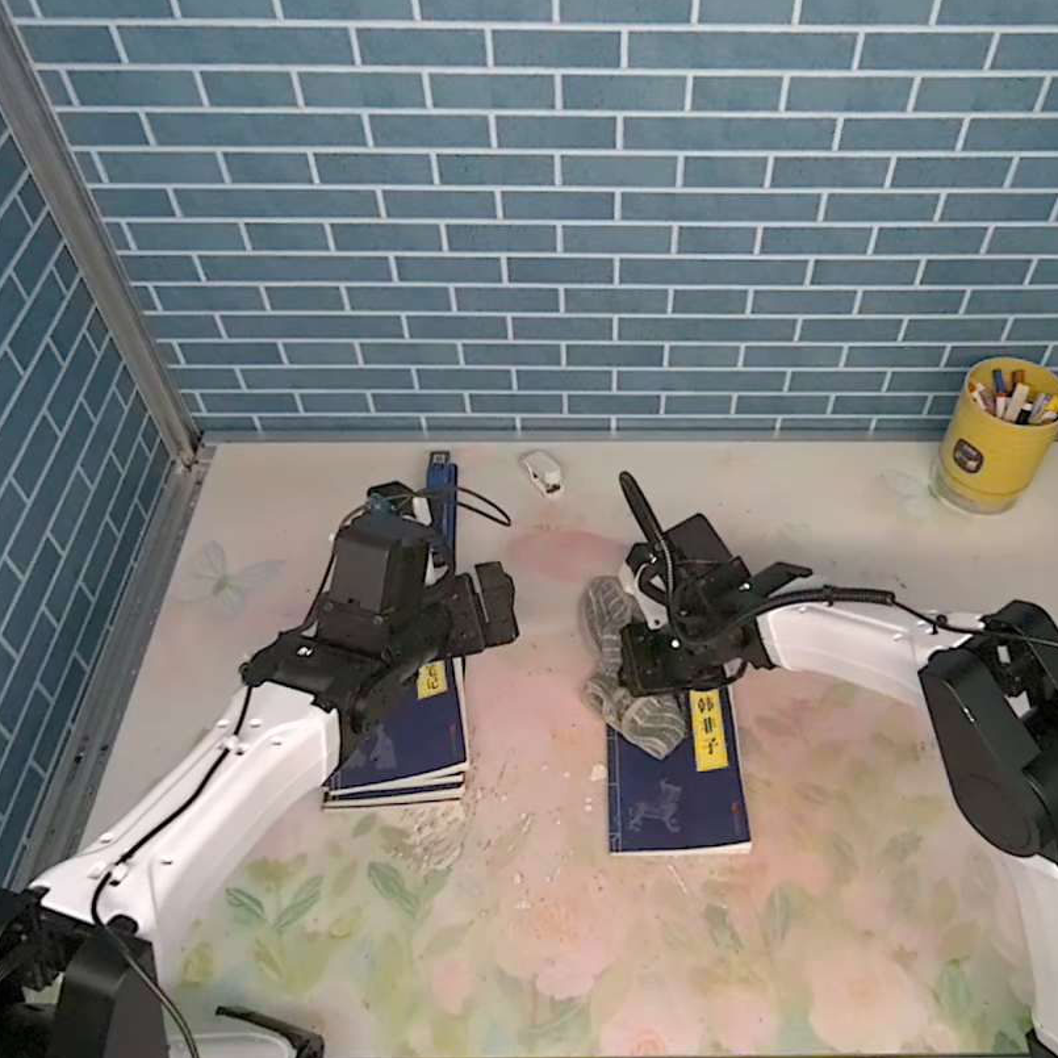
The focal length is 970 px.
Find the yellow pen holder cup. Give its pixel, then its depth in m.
(999, 447), 1.087 m
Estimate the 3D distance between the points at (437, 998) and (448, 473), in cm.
58.7
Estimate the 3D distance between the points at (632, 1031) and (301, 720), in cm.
43.4
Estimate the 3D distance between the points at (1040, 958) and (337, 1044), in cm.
54.7
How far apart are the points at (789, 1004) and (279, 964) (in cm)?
43.8
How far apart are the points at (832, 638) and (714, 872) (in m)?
0.328
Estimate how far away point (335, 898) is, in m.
0.870
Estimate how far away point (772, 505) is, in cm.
117.2
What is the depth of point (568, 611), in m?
1.048
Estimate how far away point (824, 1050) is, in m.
0.800
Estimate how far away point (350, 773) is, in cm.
89.2
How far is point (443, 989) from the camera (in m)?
0.820
